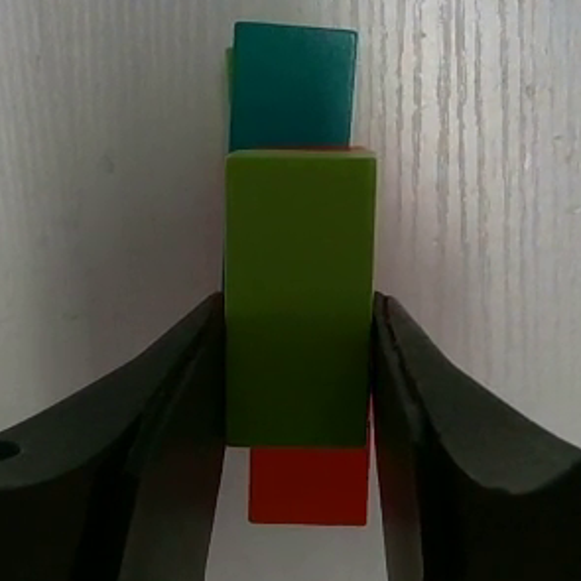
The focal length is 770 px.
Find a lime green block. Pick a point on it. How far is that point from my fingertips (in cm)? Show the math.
Where the fingertips would meet: at (302, 314), depth ≈ 14.9 cm
Lime green block: at (298, 205), depth ≈ 12.3 cm
Ahead = object depth - fingertip depth = 12.3 - 14.9 = -2.6 cm
Right of the fingertips ≈ 0.0 cm
Down from the fingertips ≈ -2.0 cm
Total distance = √(ahead² + right² + down²) = √((-2.6)² + 0.0² + (-2.0)²) = 3.3 cm
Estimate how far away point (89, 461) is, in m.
0.072
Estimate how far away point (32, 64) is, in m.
0.191
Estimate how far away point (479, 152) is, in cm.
19.5
